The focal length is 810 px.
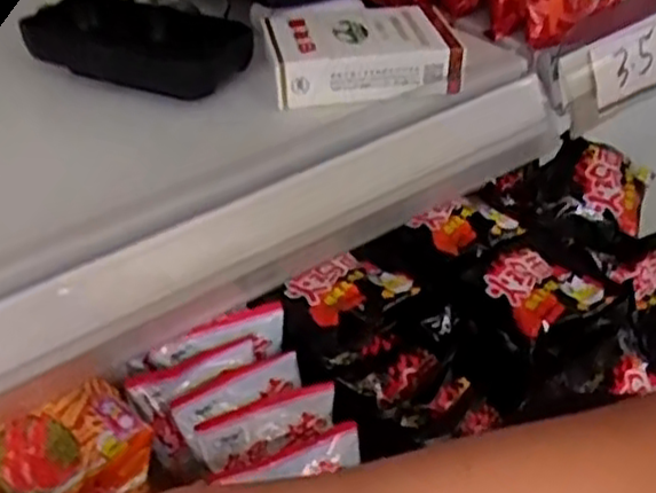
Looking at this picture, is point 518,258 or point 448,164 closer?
point 448,164

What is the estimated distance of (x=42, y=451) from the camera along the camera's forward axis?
620mm

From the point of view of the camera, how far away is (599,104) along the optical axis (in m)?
0.443

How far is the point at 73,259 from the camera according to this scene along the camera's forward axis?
0.283m

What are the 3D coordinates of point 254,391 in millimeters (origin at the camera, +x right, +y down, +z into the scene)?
(-67, 133, 744)

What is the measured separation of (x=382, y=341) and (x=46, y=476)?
0.341 meters

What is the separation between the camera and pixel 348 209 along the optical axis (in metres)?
0.352

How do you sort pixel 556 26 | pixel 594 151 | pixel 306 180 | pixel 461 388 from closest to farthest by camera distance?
pixel 306 180, pixel 556 26, pixel 461 388, pixel 594 151

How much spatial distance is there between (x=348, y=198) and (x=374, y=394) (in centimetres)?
44.0

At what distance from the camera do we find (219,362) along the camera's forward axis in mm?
761

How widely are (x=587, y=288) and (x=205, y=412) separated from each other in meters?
0.409

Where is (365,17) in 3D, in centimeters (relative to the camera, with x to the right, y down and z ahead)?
(1.8, -11.0, 39.0)

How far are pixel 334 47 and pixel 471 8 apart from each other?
0.120 metres

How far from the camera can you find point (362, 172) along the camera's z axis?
350 mm

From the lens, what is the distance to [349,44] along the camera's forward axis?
0.372 metres

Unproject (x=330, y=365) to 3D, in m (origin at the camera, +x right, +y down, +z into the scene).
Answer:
(0.002, 0.115, 0.784)

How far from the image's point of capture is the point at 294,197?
344 mm

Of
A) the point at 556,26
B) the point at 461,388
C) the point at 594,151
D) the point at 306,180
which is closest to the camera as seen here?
the point at 306,180

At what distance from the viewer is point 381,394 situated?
76.7 centimetres

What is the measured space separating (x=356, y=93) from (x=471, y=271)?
1.581 ft

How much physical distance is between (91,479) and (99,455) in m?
0.021

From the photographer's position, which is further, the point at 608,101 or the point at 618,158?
the point at 618,158

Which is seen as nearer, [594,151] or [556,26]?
[556,26]
